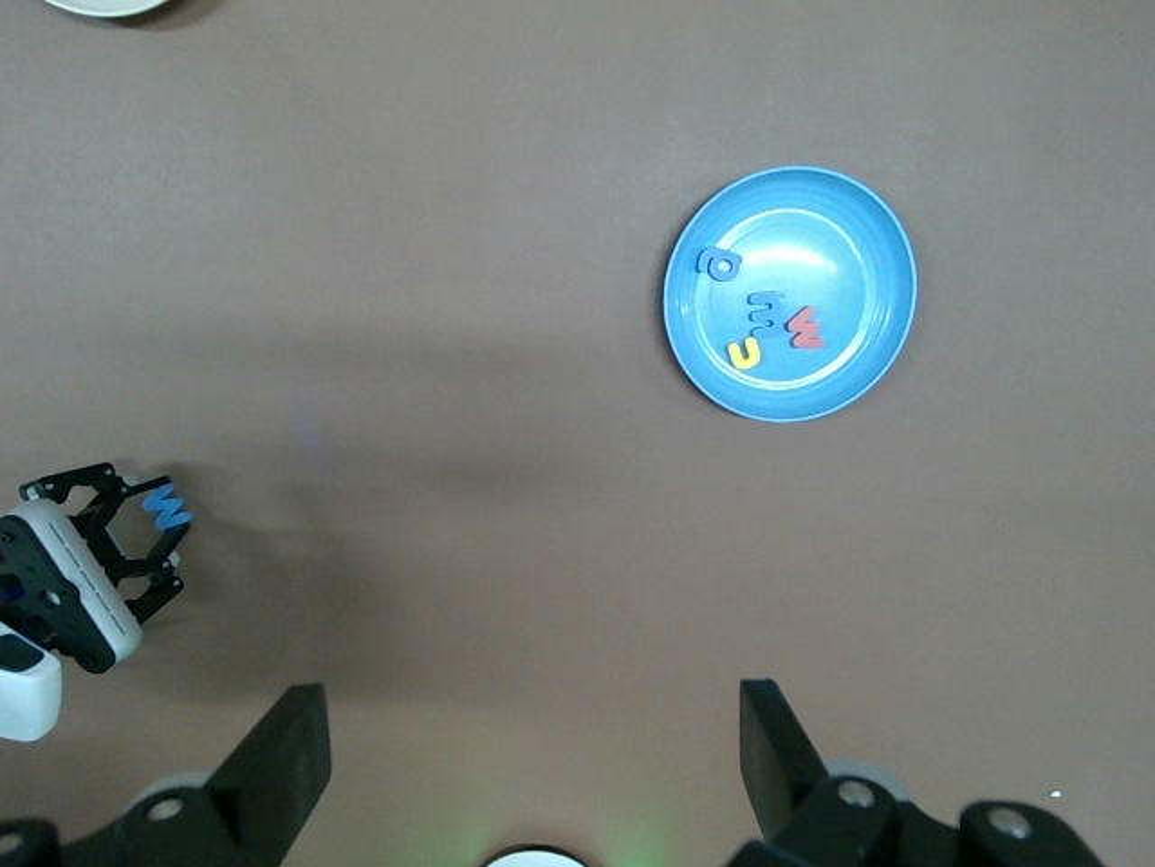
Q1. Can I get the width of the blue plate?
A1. 0.194 meters

